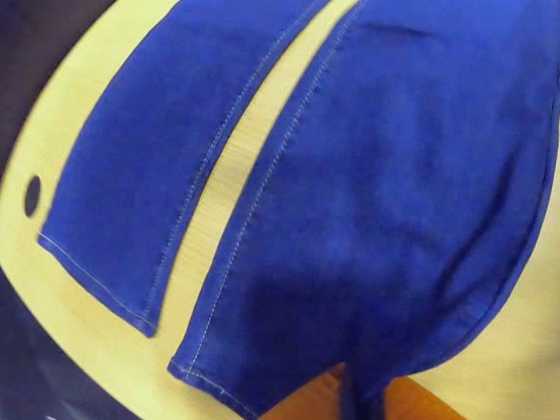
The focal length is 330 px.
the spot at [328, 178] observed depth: 19.0 cm.
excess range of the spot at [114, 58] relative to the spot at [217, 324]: 10.0 cm.
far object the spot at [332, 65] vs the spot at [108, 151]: The spot at [108, 151].
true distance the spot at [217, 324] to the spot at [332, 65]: 20.9 cm.
